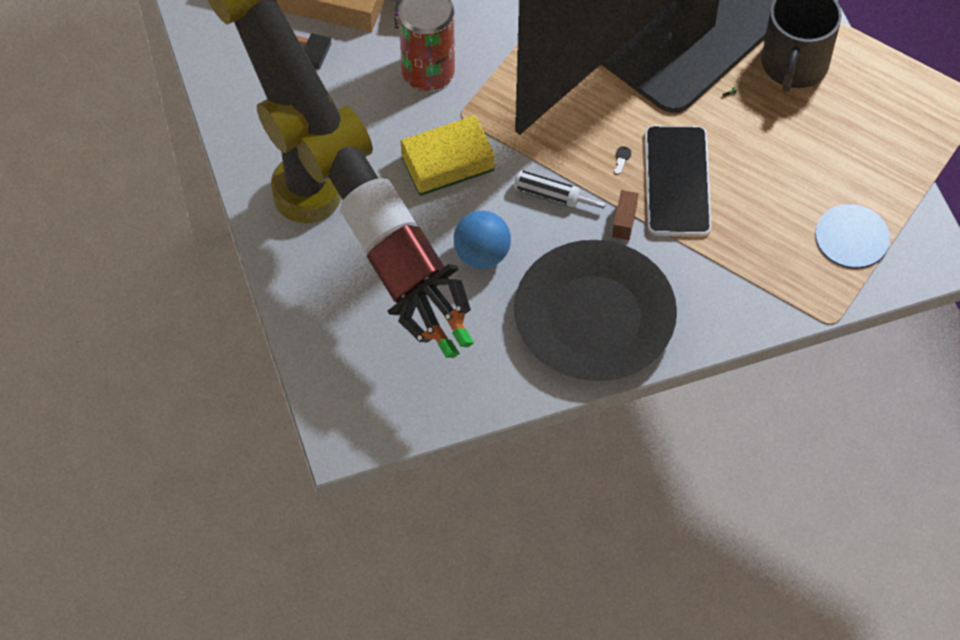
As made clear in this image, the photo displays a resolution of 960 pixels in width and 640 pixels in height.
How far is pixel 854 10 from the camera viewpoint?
10.763 feet

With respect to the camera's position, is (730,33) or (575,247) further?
(730,33)

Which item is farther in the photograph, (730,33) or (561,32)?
(730,33)

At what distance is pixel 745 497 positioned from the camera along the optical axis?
3053 millimetres

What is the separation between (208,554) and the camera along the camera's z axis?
3006mm

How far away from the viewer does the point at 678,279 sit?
7.633ft

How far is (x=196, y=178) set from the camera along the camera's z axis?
10.262 feet

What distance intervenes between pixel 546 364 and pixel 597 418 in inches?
34.79

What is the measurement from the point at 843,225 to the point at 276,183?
2.182ft

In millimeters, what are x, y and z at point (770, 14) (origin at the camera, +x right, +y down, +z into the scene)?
(347, -365, 2401)

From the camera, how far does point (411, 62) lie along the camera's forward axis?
241.1 cm

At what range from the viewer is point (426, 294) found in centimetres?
218.3

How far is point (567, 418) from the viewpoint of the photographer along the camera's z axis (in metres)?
2.260

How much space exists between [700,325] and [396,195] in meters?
0.381

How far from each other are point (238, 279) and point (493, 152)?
3.179 feet

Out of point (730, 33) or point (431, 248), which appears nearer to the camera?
point (431, 248)

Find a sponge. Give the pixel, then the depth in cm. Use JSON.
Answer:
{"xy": [447, 155], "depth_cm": 236.8}

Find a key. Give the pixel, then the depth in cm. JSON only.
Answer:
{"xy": [622, 157], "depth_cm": 240.4}

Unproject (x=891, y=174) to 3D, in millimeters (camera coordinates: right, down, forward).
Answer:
(490, -173, 2396)
